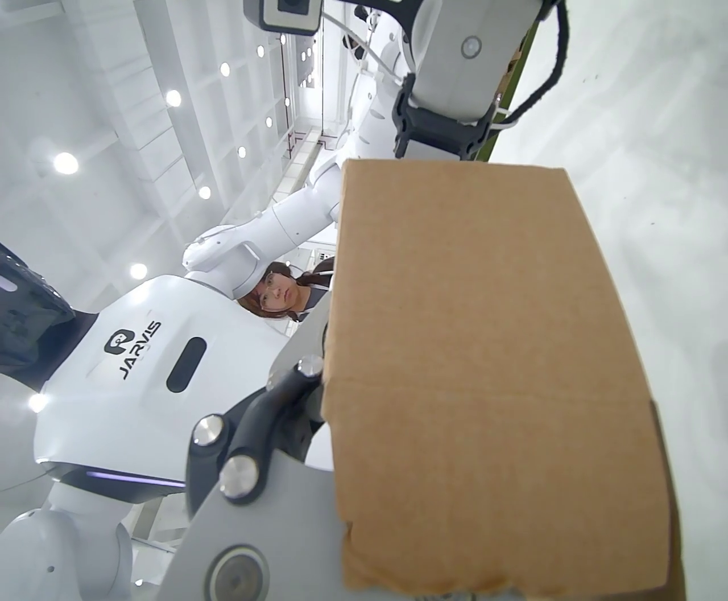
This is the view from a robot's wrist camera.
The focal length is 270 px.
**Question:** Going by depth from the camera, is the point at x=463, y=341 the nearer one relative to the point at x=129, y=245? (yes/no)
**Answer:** yes

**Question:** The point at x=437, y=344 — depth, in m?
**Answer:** about 0.06 m

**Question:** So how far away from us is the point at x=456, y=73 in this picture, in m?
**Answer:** about 0.12 m

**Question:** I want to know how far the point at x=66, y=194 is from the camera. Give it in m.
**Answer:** about 3.21 m

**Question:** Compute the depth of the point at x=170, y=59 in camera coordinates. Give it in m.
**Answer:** about 3.88 m

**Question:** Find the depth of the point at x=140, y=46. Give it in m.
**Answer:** about 3.48 m

